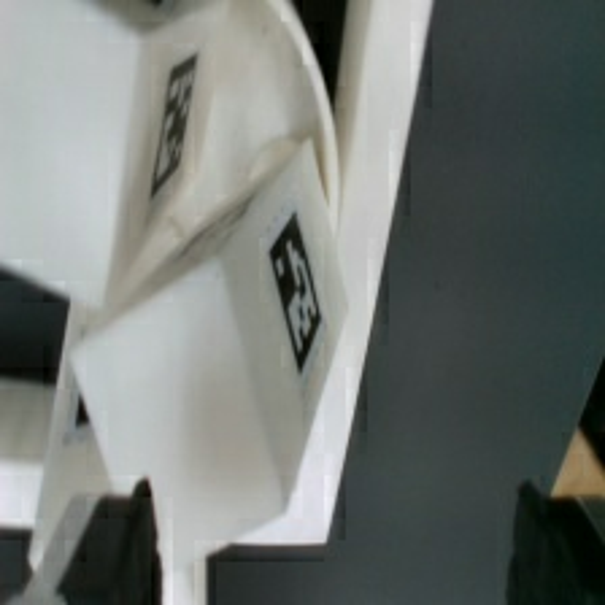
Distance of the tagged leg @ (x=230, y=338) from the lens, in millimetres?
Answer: approx. 85 mm
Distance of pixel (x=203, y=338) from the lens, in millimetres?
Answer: approx. 86 mm
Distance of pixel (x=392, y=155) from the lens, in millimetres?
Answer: approx. 156 mm
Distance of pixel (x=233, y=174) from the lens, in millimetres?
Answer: approx. 172 mm
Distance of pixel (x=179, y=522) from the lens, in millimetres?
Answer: approx. 95 mm
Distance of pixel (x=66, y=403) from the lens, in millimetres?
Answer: approx. 122 mm
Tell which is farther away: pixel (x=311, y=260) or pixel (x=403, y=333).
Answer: pixel (x=403, y=333)
